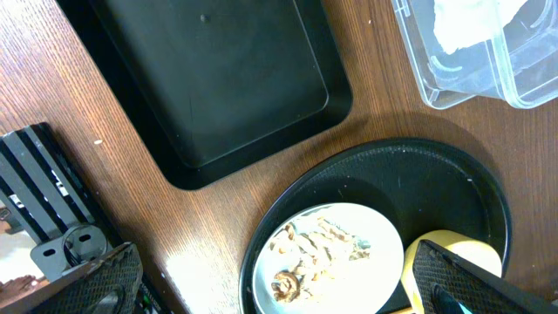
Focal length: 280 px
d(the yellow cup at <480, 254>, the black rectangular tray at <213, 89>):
35.5 centimetres
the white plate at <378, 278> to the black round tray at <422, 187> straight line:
12.8 centimetres
